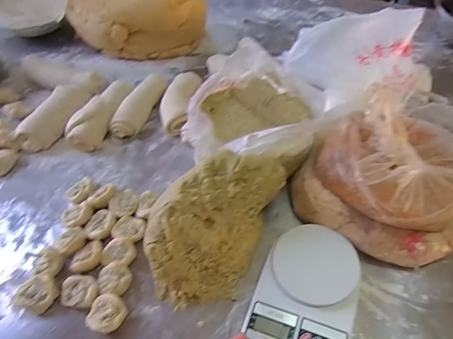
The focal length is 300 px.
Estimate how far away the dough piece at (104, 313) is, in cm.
43.9
